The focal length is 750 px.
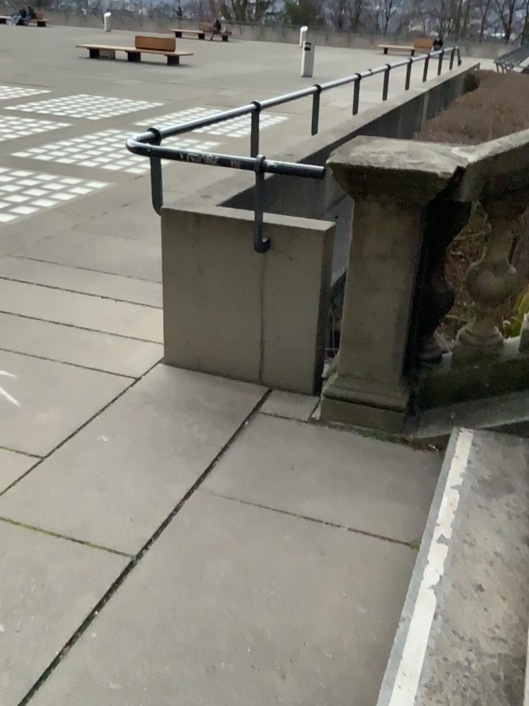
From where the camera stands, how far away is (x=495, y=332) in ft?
10.4

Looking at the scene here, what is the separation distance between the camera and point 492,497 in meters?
2.59

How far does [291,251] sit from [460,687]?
191cm

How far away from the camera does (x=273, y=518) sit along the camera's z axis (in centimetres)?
265

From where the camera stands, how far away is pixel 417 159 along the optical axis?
275cm

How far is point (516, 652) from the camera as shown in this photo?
1941 mm

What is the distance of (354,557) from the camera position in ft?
8.11

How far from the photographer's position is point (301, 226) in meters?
3.16

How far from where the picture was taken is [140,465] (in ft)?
9.49

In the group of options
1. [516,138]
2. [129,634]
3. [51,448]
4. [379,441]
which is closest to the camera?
[129,634]

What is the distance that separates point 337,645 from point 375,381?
129 cm

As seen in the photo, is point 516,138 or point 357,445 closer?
point 516,138

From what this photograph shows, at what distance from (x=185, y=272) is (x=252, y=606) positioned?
171cm

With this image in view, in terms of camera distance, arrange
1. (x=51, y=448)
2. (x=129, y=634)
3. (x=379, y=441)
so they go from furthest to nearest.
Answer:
(x=379, y=441), (x=51, y=448), (x=129, y=634)

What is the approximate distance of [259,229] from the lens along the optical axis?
3240 mm

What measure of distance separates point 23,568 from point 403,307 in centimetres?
170

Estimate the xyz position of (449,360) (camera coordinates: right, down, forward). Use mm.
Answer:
(804, 31, 3250)

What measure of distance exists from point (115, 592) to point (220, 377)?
148 centimetres

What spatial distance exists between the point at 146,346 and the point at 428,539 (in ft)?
6.40

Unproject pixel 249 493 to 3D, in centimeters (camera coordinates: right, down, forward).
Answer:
(-6, 52, 277)

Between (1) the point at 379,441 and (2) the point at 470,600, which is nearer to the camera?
(2) the point at 470,600

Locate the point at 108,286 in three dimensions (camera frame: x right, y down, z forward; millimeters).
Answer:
(-948, -404, 4578)
